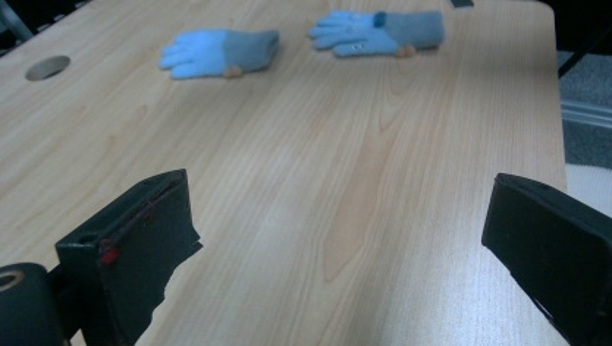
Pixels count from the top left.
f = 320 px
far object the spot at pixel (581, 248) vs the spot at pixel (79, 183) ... spot at pixel (79, 183)
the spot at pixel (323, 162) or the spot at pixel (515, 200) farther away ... spot at pixel (323, 162)
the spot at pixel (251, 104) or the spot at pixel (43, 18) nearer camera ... spot at pixel (251, 104)
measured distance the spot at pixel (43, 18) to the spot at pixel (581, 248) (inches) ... 97.5
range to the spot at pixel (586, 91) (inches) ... 42.7
